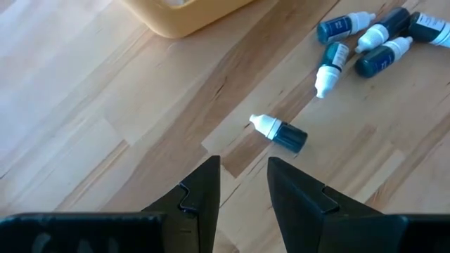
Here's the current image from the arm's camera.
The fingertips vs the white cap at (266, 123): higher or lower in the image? Lower
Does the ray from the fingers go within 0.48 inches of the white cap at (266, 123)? No
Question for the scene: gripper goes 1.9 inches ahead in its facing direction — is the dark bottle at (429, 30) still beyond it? Yes
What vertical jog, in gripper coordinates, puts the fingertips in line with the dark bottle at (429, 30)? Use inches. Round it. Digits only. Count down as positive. -3
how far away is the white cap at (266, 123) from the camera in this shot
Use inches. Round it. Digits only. 7
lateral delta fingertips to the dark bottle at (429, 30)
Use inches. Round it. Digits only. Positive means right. 6
